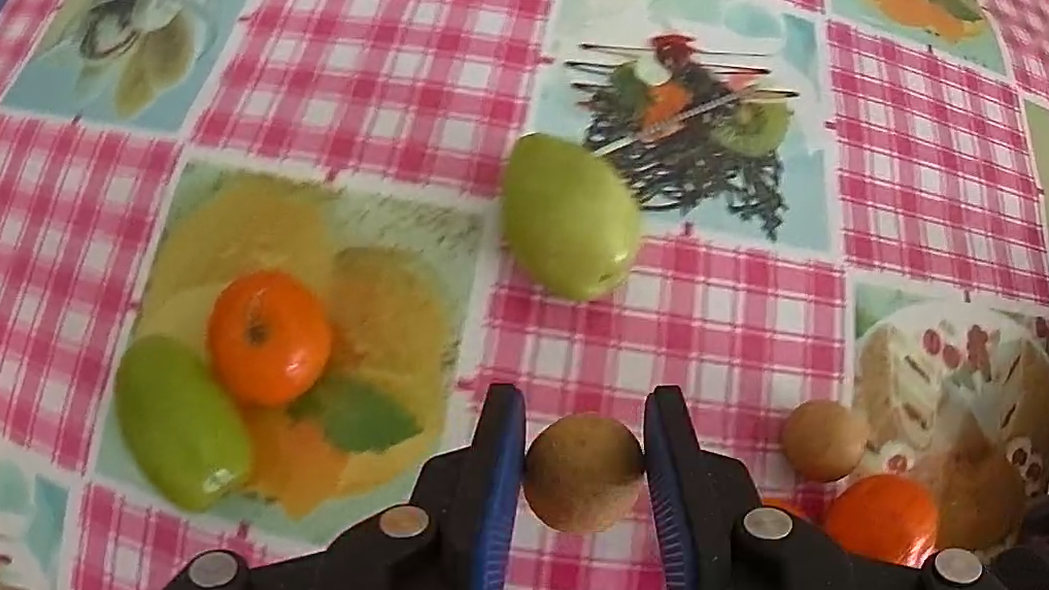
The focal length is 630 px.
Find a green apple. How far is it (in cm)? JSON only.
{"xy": [569, 217], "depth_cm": 17.4}
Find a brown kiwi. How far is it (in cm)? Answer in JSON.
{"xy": [582, 471], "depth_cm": 11.6}
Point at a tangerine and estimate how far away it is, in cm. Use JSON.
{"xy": [270, 337], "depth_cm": 15.5}
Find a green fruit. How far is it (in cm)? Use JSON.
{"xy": [180, 435], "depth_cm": 13.7}
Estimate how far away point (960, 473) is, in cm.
19.3
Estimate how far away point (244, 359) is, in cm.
15.2
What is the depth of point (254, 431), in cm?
16.8
